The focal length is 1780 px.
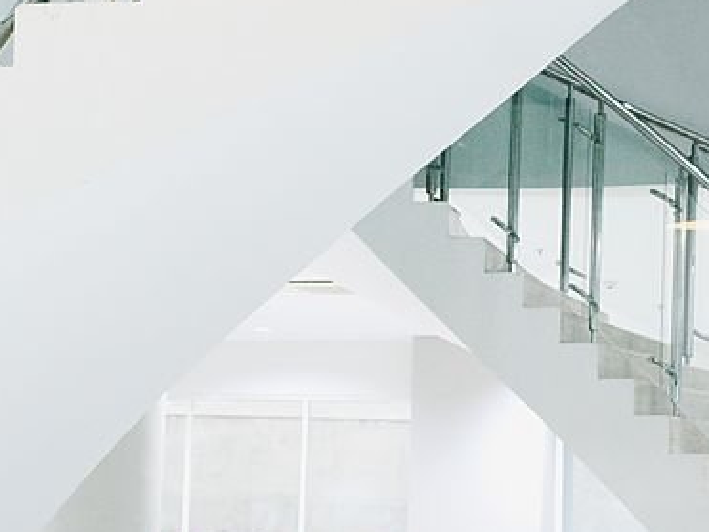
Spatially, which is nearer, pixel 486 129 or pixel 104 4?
pixel 104 4

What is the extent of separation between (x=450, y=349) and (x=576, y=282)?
7044mm

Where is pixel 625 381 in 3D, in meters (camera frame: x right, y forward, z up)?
(1.18, 7.74, -0.50)

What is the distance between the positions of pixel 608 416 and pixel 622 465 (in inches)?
8.9

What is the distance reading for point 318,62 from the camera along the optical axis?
453cm

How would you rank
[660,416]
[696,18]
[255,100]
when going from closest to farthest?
[255,100], [660,416], [696,18]

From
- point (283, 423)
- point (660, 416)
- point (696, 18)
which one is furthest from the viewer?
point (283, 423)

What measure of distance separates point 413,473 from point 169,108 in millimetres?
10892

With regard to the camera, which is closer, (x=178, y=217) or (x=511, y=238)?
(x=178, y=217)

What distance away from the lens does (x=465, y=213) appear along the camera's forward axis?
845 centimetres

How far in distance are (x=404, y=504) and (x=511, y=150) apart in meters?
8.60

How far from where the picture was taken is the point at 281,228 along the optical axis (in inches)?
207

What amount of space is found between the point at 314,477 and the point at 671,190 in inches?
361

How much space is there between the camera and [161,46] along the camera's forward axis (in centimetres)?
463

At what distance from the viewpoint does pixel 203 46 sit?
15.1ft

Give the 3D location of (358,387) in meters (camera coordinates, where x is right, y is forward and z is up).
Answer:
(0.03, 16.26, -1.11)

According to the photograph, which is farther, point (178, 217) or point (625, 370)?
point (625, 370)

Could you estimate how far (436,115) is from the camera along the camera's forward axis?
498cm

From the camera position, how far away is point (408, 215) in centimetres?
845

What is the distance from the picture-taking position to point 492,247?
8.32m

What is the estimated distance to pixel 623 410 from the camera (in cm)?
774

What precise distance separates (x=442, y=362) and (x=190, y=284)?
32.8 ft

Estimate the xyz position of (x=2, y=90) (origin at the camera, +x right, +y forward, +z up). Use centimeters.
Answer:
(-92, 466, 46)
